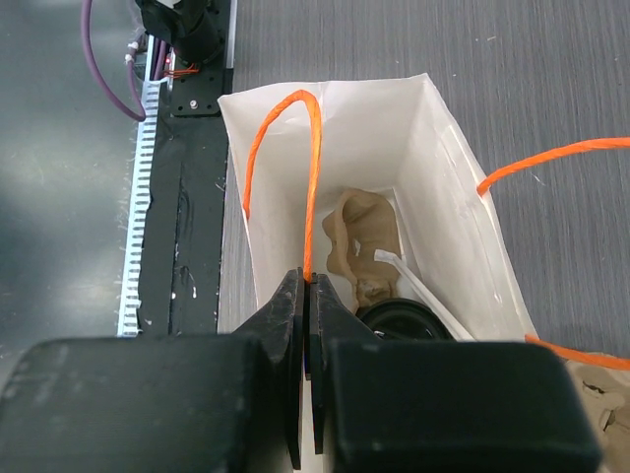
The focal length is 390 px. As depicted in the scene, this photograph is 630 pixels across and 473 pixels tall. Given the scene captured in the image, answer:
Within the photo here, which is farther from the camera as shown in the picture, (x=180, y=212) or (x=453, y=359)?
(x=180, y=212)

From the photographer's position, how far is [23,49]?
1.867 ft

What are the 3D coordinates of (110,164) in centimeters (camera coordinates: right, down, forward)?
(-27.7, -9.7, 51.6)

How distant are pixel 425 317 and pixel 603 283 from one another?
0.25 meters

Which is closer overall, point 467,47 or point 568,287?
point 568,287

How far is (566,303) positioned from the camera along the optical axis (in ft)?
1.38

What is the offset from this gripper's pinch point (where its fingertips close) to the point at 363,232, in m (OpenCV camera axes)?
(0.050, -0.022, 0.239)

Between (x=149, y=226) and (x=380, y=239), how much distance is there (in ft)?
0.98

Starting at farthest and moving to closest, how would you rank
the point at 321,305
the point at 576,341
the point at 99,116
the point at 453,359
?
1. the point at 99,116
2. the point at 576,341
3. the point at 321,305
4. the point at 453,359

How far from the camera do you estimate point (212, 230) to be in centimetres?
48.3

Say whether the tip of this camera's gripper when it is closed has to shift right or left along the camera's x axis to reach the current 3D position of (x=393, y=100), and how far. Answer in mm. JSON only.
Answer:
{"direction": "right", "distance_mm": 50}

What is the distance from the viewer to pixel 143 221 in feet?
1.62

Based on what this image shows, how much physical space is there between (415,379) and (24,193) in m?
0.65

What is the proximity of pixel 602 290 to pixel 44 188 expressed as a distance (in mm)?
704

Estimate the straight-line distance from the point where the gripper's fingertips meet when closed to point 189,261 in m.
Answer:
0.36

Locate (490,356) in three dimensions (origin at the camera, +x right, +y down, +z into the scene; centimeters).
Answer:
(1.5, 1.1, 3.4)

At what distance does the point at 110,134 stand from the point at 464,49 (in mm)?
480

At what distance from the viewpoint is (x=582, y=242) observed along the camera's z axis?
16.82 inches

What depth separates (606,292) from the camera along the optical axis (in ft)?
1.36

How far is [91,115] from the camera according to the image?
0.53 meters

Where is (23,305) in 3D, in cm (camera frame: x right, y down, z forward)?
(-38.3, 9.1, 49.7)

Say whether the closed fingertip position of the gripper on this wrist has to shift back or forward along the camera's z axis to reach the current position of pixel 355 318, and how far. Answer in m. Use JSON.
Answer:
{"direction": "back", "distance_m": 0.053}

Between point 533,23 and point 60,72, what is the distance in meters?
0.65

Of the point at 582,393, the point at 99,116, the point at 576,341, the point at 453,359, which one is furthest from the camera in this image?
the point at 99,116

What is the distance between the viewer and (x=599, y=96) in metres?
0.45

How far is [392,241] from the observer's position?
1.271 ft

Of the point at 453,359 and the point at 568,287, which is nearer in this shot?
the point at 453,359
